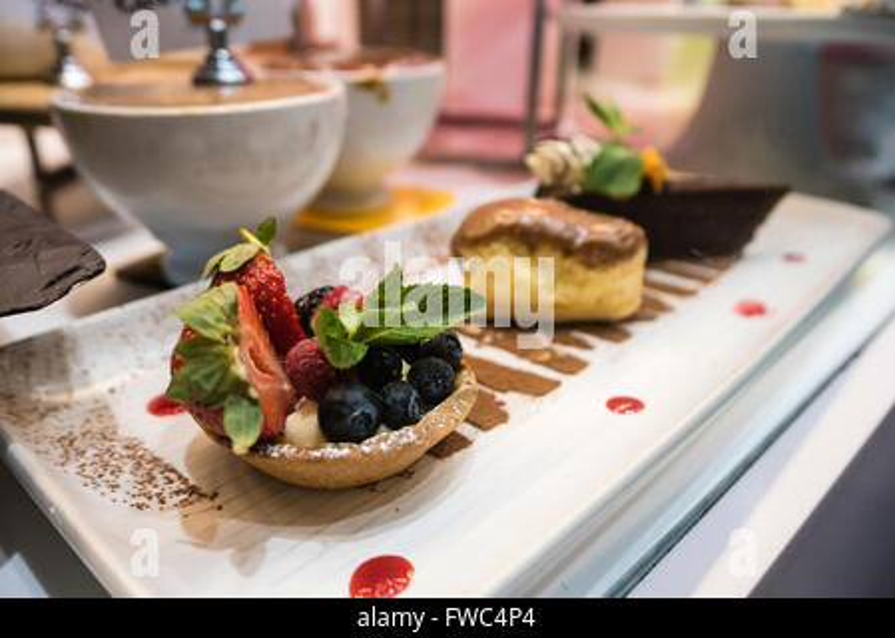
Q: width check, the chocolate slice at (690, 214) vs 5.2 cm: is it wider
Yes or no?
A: No
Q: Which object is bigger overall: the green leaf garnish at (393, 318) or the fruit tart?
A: I'd go with the fruit tart.
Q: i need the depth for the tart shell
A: Depth: 26 cm.
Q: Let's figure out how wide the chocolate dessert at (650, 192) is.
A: I'd estimate 4 cm.
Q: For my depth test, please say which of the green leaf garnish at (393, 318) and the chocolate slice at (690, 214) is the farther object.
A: It's the chocolate slice.
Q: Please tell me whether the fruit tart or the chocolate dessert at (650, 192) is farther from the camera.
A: The chocolate dessert is deeper.
